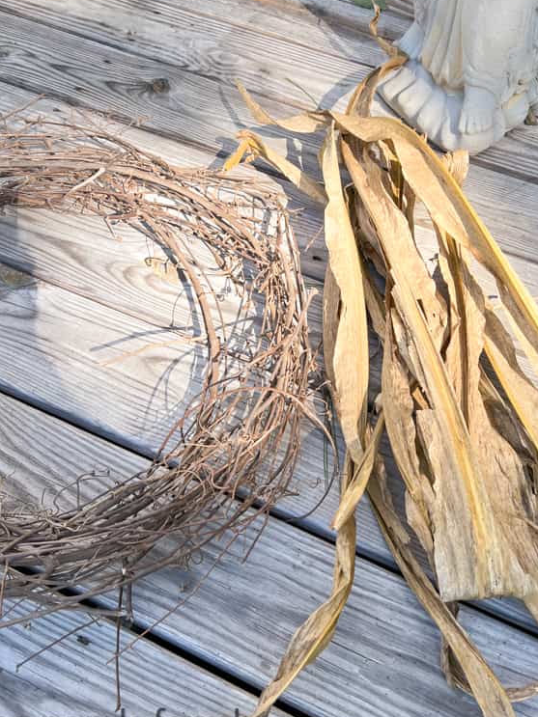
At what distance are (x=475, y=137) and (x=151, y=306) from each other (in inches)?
21.1

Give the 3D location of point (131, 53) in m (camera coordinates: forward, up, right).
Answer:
(1.42, 0.52, -0.23)

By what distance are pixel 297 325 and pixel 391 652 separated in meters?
0.37

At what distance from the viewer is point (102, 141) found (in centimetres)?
126

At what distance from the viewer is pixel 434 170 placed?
980 mm

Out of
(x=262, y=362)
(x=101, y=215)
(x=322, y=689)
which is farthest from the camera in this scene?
(x=101, y=215)

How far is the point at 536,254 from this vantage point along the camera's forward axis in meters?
1.16

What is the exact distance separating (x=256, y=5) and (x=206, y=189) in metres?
0.56

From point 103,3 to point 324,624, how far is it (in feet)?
3.86

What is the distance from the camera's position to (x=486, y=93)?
1193mm

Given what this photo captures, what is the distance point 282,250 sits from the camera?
1.06 m

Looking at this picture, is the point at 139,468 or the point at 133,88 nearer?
the point at 139,468

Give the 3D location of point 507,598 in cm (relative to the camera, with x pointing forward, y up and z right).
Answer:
(91, -25, 25)

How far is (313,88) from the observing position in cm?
137

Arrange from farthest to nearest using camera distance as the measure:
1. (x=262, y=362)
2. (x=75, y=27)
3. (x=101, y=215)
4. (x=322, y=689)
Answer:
(x=75, y=27), (x=101, y=215), (x=262, y=362), (x=322, y=689)

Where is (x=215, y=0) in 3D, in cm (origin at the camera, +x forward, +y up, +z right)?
(151, 65, -10)

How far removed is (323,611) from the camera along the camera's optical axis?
81cm

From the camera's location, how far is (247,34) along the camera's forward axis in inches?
57.2

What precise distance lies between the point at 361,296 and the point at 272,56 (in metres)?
0.64

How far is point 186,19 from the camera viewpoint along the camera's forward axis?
4.83 ft

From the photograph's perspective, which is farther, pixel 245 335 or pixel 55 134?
pixel 55 134

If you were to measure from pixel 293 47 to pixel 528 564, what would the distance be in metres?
0.98

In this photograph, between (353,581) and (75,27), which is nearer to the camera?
(353,581)
